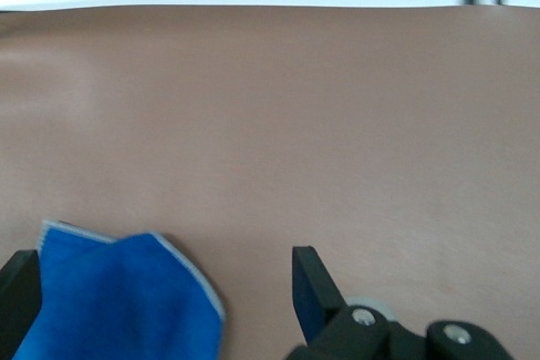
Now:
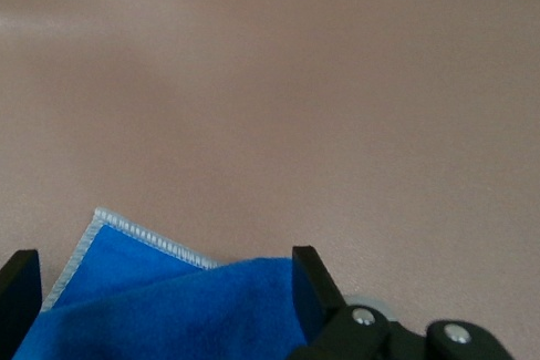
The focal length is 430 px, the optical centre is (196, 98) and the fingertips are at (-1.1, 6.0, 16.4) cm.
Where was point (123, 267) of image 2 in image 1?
[66, 251]
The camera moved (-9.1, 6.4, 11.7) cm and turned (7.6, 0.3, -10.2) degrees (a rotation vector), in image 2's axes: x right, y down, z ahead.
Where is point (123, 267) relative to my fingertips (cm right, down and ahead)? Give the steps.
Same point in image 1: (66, 251)
Lens distortion: small
Without the rotation = (66, 251) rotated by (-7.6, -0.3, 10.2) degrees = (25, 291)
Parallax in x = 25 - 123 = -98 px
Pixels from centre = 25 - 196 = -171 px
Depth = (focal length · move right - pixels from centre · move ahead) / parallax = (430 · (-9.1) - (-171) · 11.7) / (-98) = (-3913 - (-2000.7)) / (-98) = -1912.3 / (-98) = 19.5 cm
Right of the camera = (x - centre x) · depth / focal length = (123 - 196) · 19.5 / 430 = -3.3 cm
Down from the camera = (y - centre y) · depth / focal length = (267 - 98) · 19.5 / 430 = 7.7 cm
Offset = (right, down, depth) - fingertips = (-3.3, 7.7, 19.5) - (-1.1, 6.0, 16.4) = (-2.2, 1.7, 3.1) cm
Between the fingers? no
